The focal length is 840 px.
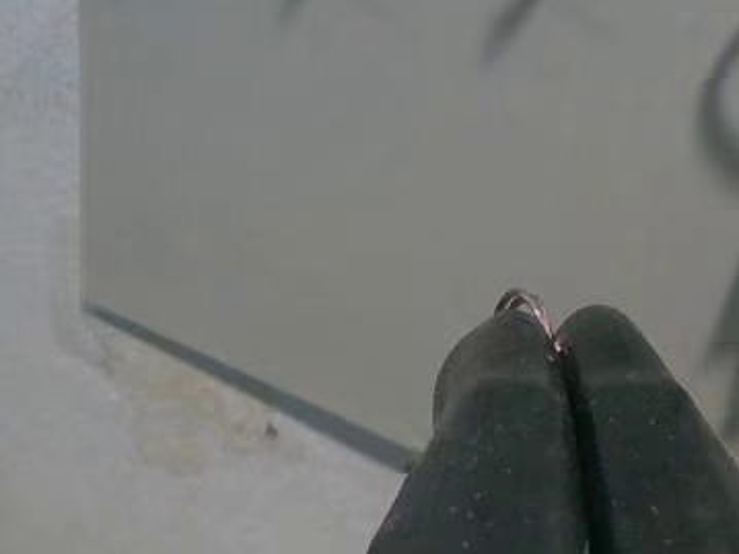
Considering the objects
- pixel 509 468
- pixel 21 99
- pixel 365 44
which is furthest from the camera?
pixel 21 99

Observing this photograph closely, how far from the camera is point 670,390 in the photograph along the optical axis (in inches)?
2.90

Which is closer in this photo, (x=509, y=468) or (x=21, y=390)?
(x=509, y=468)

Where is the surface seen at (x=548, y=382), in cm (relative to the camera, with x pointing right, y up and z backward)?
(1.7, -1.0, -7.6)

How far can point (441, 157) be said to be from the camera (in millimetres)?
206

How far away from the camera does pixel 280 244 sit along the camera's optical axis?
247mm

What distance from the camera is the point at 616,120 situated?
0.579 ft

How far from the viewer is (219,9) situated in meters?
0.24

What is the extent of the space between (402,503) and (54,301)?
0.28 m

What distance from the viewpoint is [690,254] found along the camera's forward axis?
171 mm

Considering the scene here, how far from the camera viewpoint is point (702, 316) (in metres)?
0.17

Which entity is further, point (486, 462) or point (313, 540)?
point (313, 540)

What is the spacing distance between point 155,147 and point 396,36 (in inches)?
3.88

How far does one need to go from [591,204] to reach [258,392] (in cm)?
13.1

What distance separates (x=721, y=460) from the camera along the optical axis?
66mm

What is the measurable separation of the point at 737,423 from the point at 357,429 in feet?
0.37

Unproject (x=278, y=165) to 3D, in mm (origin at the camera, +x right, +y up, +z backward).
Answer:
(-25, 31, -240)

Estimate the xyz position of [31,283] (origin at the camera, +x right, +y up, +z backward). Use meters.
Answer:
(-0.124, -0.003, -0.328)

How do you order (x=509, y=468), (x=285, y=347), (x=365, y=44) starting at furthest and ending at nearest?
(x=285, y=347)
(x=365, y=44)
(x=509, y=468)

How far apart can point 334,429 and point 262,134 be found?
88 mm

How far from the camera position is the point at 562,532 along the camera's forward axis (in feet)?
0.20

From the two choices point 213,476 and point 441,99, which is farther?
point 213,476
